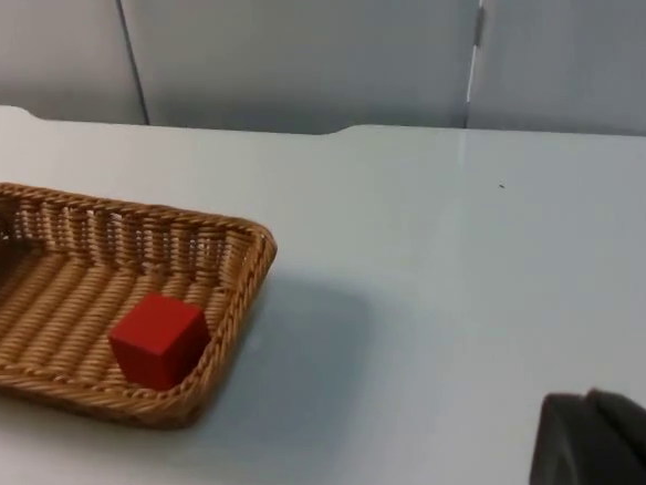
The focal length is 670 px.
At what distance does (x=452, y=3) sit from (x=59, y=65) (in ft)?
1.559

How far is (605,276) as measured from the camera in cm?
60.9

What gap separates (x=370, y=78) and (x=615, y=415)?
2.393 ft

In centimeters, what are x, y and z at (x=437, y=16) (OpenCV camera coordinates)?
(12.4, -24.6, 74.3)

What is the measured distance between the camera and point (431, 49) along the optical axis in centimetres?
76.8

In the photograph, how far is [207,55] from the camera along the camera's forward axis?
2.649 ft

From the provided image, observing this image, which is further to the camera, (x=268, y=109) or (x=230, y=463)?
(x=268, y=109)

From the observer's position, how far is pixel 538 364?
1.749 ft

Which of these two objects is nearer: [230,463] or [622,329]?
[230,463]

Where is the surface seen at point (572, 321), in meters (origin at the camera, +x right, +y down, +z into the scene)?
(0.210, 0.067, 0.567)

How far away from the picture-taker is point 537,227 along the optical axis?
66.4 centimetres

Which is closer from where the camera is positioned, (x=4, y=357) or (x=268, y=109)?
(x=4, y=357)

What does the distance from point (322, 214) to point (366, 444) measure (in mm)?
272

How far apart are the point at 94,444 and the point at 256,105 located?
48.4cm

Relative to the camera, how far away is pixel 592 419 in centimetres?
10.5

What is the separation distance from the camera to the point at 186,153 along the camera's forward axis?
777 mm

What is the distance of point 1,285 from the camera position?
23.51 inches
